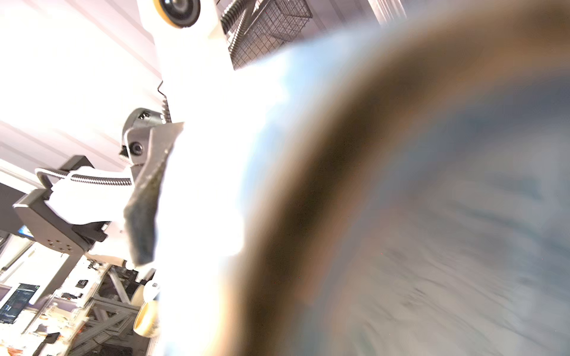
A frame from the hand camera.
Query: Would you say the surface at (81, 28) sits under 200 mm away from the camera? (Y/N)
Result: N
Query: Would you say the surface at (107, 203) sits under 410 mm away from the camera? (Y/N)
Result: Y
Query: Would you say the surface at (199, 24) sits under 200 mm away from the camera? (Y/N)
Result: Y
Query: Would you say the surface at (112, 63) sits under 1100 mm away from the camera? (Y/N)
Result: Y
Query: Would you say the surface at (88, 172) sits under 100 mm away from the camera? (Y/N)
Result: N
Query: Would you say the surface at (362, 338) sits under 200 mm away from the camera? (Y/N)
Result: Y
